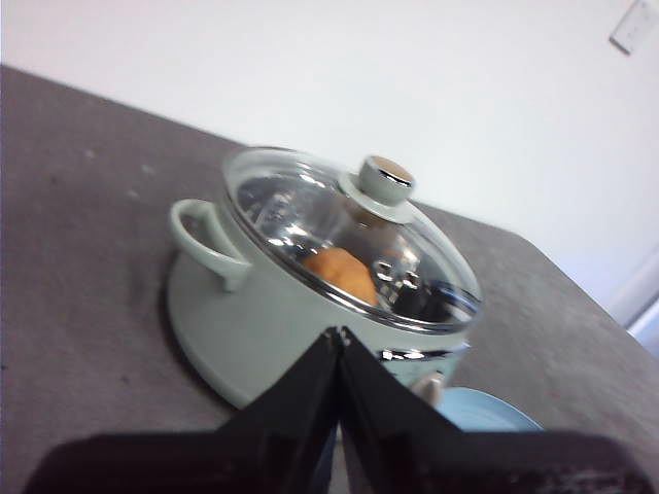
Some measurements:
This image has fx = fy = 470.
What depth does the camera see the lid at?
Around 41 centimetres
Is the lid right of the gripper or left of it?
Right
